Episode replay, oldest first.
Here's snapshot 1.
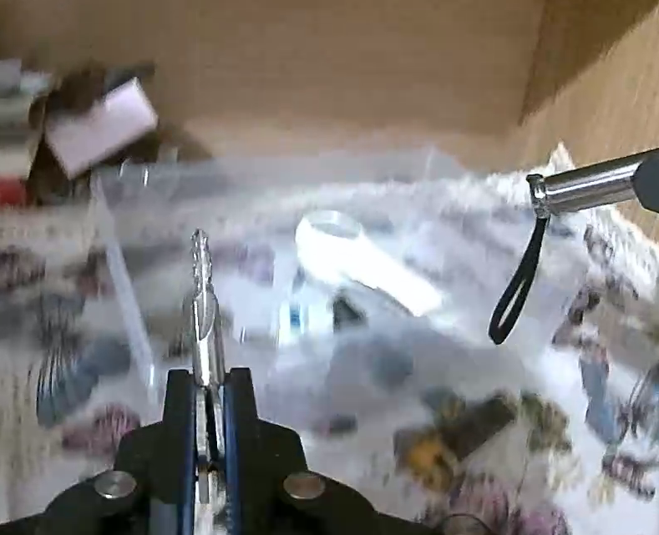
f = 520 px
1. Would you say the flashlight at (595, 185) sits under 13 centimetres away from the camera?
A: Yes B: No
B
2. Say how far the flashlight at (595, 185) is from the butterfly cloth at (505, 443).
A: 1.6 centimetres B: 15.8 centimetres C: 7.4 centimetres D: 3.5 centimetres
B
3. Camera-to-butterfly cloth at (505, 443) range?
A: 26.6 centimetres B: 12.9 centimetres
A
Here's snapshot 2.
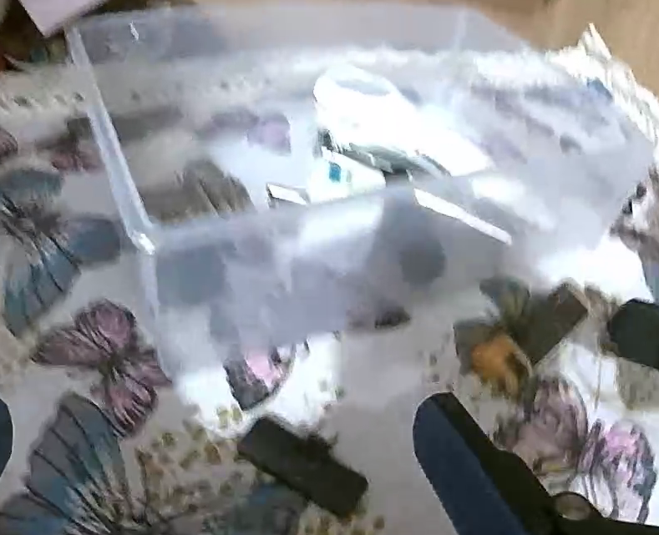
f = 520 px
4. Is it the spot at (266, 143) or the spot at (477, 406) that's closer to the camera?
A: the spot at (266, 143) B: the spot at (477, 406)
B
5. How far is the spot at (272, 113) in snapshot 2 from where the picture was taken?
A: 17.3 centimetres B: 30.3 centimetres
B
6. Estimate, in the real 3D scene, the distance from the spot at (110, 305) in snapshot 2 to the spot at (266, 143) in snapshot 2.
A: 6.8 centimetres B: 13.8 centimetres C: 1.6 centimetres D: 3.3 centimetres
B
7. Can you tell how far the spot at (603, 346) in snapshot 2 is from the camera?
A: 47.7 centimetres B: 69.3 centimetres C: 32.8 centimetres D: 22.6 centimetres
D
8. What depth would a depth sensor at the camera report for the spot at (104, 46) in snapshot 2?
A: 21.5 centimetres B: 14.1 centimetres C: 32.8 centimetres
A
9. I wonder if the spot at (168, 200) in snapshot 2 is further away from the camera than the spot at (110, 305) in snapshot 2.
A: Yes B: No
A
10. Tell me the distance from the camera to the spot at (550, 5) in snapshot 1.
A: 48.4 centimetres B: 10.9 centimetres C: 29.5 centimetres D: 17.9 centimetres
A
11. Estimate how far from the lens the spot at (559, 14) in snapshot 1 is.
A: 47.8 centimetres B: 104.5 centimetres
A
